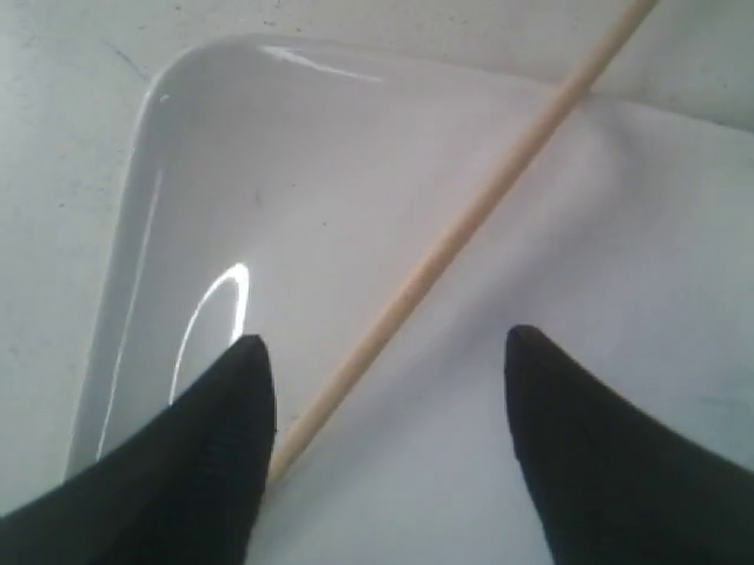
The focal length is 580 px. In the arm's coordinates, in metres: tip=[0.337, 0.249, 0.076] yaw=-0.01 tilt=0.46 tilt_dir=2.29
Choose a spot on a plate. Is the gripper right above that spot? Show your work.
Plate: pixel (355, 177)
Where the gripper would land: (447, 357)
Gap right in the image: about -0.033 m
Gap up in the image: about 0.060 m
Image right, in the arm's axes = (cos(yaw), sin(yaw)) = (cos(-0.01), sin(-0.01)) = (1.000, -0.010)
Image up, in the arm's axes = (-sin(yaw), cos(yaw)) = (0.010, 1.000)
Move = gap right * image right + gap up * image up = -0.033 * (1.000, -0.010) + 0.060 * (0.010, 1.000) = (-0.032, 0.060) m
New position = tip + move = (0.337, 0.249) + (-0.032, 0.060) = (0.305, 0.309) m
Length of the move = sqrt((-0.032)^2 + 0.060^2) = 0.068 m
Lined up (within 0.02 m)? 0.068 >= 0.02, so no
